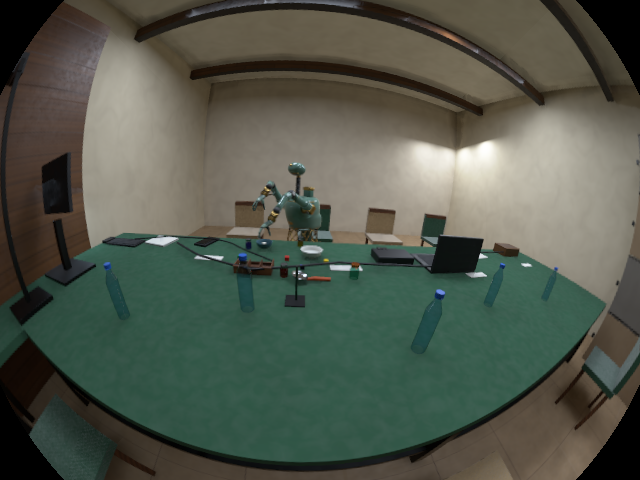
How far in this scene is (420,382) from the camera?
0.500m

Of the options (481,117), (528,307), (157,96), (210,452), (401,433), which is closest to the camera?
(210,452)

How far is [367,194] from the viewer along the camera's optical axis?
15.709 feet

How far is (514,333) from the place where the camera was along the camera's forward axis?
2.070 feet

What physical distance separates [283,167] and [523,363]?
4.820 metres

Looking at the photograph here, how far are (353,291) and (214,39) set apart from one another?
157.71 inches

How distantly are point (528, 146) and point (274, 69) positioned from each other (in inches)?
194.05

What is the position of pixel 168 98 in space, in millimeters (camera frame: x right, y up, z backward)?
(-2576, 2406, -2363)

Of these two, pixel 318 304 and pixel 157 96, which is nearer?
pixel 318 304

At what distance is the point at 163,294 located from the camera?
0.809 metres

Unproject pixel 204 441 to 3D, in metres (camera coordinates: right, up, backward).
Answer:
(-0.270, -0.471, -0.277)

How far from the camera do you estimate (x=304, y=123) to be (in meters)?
4.193

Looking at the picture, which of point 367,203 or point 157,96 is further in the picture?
point 367,203

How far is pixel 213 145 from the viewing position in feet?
13.655

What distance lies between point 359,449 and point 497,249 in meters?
2.470

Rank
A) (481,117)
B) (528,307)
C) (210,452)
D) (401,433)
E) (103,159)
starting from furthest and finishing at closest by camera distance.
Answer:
(481,117) > (103,159) > (528,307) > (401,433) > (210,452)

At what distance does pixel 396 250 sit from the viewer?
1504 millimetres

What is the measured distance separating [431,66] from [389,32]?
1.181 meters

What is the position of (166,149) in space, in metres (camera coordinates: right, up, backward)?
(-2.647, 1.561, -2.740)

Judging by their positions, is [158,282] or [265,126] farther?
[265,126]

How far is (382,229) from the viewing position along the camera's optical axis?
327.9 cm

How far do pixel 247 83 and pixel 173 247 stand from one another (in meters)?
4.421

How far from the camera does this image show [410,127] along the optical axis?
432.4 cm
